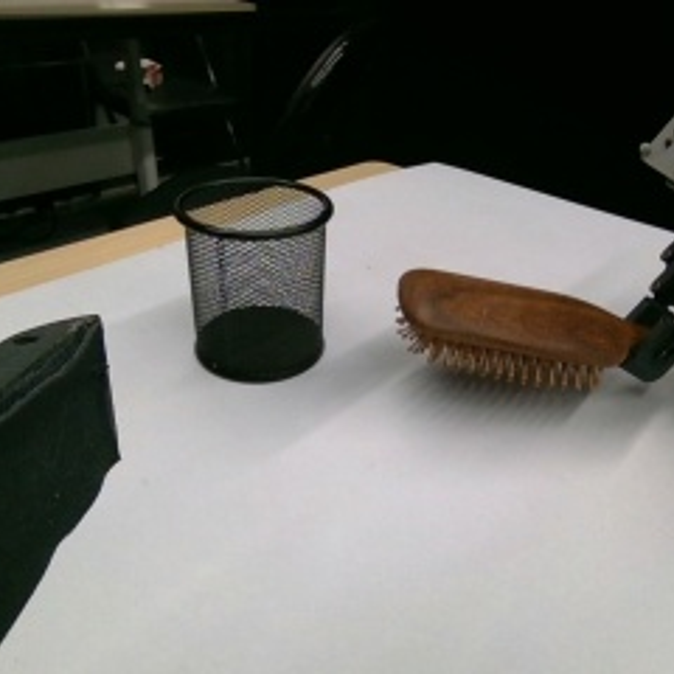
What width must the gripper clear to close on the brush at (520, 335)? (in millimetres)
57 mm
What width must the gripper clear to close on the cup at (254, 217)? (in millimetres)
75 mm
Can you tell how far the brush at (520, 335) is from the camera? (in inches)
13.2 in
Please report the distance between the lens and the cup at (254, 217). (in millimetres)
388 mm
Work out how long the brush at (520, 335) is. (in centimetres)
13.0 cm
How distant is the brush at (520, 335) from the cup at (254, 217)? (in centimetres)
18.2 cm
